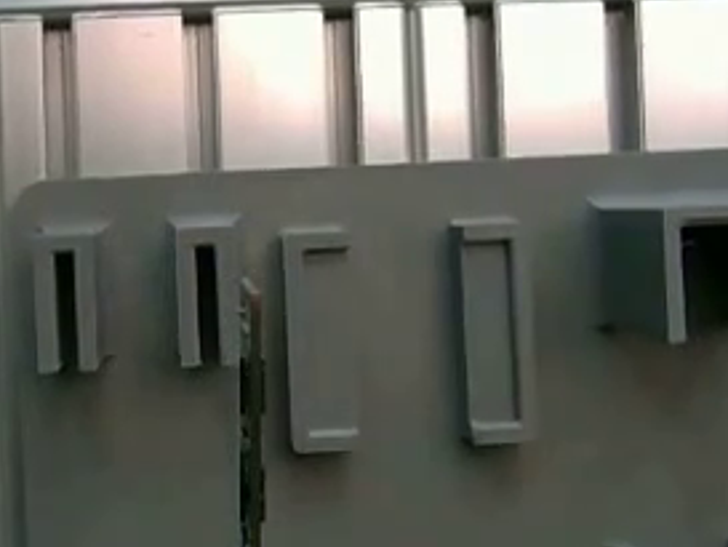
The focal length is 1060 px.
(1) distance from camera to the spot at pixel [54, 209]? Use cm. Reply in plain English.
Solution: Along the camera's viewing axis, the spot at pixel [54, 209] is 27.9 cm out.
(2) What's the range from the camera to the spot at pixel [172, 214]? Use cm. Reply in plain English.
Solution: The spot at pixel [172, 214] has a depth from the camera of 28.4 cm.
(3) Check whether the distance from the camera to the spot at pixel [337, 526] exceeds 20 cm.
Solution: Yes
(4) Looking at this photo, what's the depth of the spot at pixel [409, 121]? Use cm. Reply in plain English.
Solution: The depth of the spot at pixel [409, 121] is 29.9 cm.
(5) Quick one: depth of the spot at pixel [622, 377]? Use cm. Reply in plain English.
Solution: The depth of the spot at pixel [622, 377] is 30.8 cm.
(6) The spot at pixel [590, 257] — depth? Use cm. Reply in plain English.
Solution: The distance between the lens and the spot at pixel [590, 257] is 30.4 cm.
